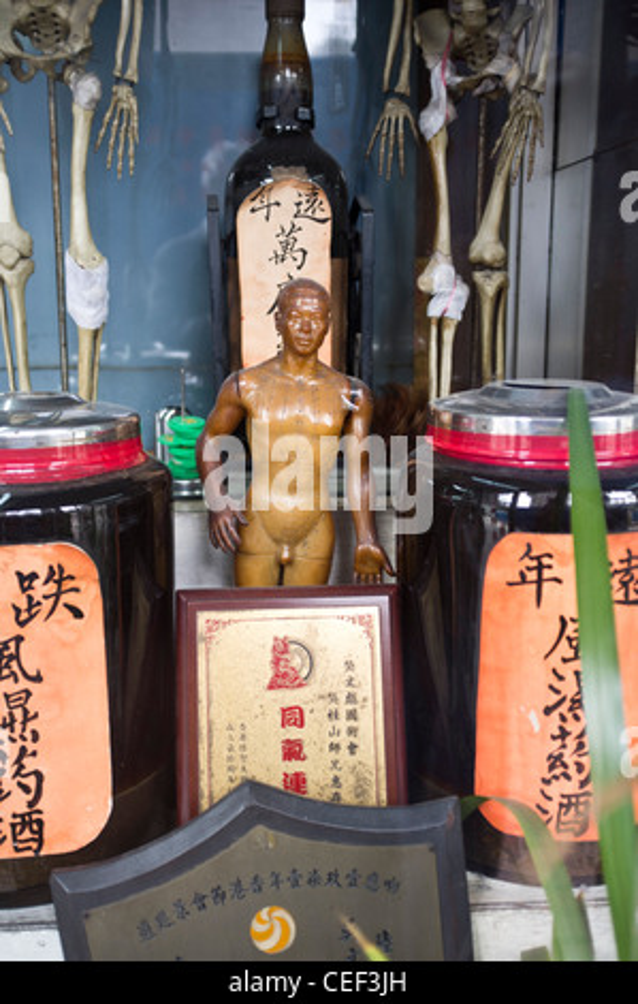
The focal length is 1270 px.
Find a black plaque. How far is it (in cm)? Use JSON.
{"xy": [278, 885], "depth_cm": 97.1}
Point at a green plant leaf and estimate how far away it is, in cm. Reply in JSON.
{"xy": [549, 881], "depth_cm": 79.2}
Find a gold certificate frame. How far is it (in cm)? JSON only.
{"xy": [291, 695], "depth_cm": 111.6}
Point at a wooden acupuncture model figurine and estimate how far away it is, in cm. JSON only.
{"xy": [293, 456], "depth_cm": 127.8}
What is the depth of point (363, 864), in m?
0.977
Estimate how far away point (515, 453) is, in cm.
107.4
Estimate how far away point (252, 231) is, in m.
1.809
